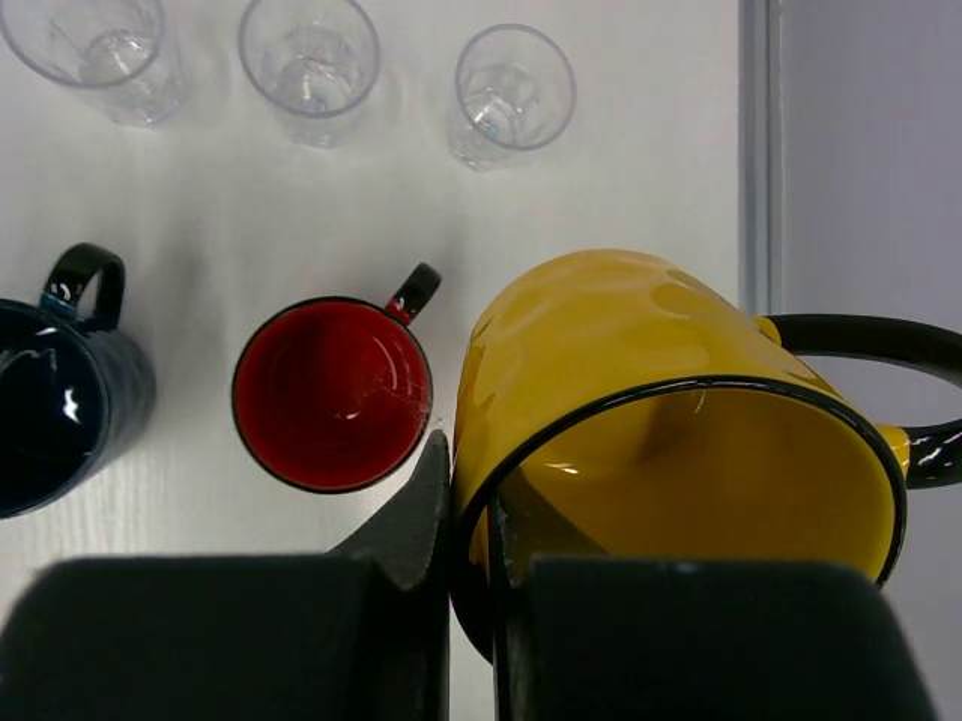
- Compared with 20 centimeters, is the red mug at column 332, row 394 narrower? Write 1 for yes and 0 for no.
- 1
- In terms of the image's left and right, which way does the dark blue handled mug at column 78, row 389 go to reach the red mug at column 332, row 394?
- right
